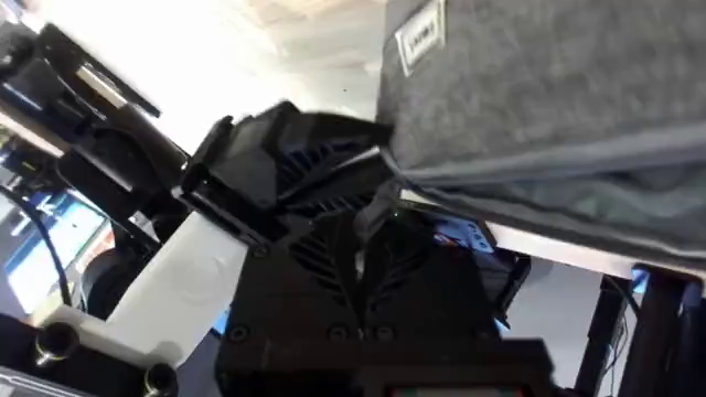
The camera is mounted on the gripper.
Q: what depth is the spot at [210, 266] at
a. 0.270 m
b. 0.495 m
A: a
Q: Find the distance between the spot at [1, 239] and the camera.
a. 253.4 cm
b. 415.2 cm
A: a
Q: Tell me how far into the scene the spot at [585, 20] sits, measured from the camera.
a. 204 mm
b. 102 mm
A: b
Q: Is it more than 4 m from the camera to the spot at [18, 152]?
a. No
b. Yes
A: a
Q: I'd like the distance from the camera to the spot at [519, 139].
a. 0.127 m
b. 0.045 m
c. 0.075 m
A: a
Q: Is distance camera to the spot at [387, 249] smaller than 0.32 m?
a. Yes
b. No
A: a
